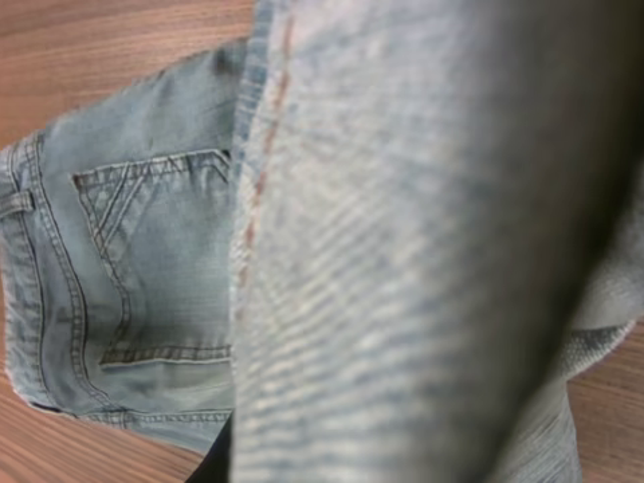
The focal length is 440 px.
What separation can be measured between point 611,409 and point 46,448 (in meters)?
0.418

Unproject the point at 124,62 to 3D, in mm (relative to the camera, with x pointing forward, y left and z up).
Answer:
(266, 125, 113)

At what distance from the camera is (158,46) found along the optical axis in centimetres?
25.5

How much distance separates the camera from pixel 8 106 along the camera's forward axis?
1.021 ft

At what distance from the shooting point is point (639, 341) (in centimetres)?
19.3

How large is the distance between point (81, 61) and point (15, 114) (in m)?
0.079

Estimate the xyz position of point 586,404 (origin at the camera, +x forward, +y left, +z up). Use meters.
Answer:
(0.205, -0.121, -0.075)

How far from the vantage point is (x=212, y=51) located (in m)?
0.240

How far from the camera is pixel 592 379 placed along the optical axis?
0.202m

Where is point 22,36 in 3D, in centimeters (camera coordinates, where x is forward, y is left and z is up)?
(29.4, 21.3, 14.5)

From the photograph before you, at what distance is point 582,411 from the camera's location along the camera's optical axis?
0.675ft

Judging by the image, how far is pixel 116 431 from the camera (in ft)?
1.072

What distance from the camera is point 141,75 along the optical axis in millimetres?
263

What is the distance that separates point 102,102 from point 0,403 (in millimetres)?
300

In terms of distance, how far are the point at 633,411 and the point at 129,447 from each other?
12.68 inches

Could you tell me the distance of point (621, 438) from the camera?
20.2 centimetres
